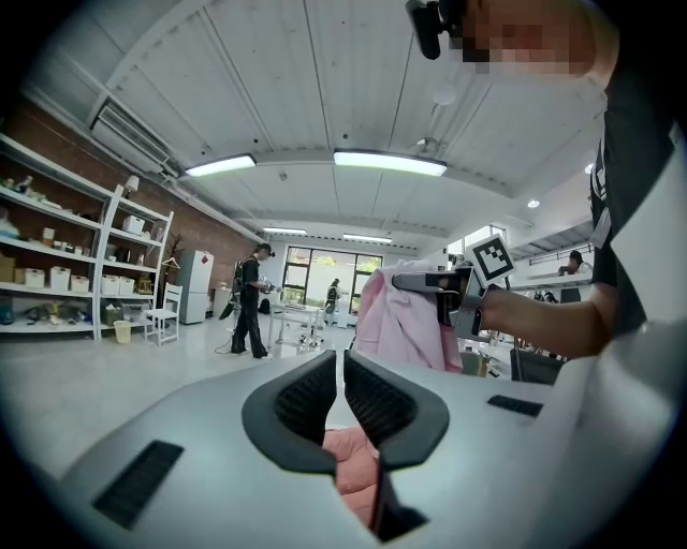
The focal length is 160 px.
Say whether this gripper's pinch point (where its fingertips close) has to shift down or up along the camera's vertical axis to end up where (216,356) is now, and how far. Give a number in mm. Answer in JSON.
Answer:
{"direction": "down", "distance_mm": 1239}

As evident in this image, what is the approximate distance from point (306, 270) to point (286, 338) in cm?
228.1

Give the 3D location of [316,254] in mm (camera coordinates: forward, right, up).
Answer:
(5115, -800, 562)

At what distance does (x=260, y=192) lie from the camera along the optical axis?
3119mm

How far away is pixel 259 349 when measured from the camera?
89.85 inches

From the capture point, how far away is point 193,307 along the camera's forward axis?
2.853 metres

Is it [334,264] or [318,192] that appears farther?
[334,264]

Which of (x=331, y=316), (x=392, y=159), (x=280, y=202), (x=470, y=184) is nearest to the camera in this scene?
(x=392, y=159)

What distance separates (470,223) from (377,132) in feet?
9.134

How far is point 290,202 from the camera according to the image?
3.502m

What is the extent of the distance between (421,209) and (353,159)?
2.147m

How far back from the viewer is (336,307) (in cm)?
500.6

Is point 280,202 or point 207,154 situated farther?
point 280,202

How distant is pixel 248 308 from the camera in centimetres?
226.7

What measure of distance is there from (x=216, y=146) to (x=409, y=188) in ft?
10.528

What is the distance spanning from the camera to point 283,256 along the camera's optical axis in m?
5.099

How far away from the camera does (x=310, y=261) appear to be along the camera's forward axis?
514.7cm

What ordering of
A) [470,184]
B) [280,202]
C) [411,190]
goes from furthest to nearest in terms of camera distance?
[280,202] → [411,190] → [470,184]

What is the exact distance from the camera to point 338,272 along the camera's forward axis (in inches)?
199.01

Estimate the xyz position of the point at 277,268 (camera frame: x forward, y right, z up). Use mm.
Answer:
(5042, -2060, 116)

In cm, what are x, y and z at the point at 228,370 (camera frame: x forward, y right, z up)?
(171.5, -151.5, -132.4)

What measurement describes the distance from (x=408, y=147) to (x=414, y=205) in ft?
4.847

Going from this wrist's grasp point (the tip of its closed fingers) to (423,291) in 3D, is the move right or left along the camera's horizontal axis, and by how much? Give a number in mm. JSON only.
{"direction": "right", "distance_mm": 130}

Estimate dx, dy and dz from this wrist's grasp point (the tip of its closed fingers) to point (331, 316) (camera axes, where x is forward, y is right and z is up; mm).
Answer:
(4946, -327, -1379)

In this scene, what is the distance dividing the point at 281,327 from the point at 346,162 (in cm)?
315.6

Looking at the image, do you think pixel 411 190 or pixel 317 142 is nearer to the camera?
pixel 317 142

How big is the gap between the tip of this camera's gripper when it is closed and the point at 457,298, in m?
0.225
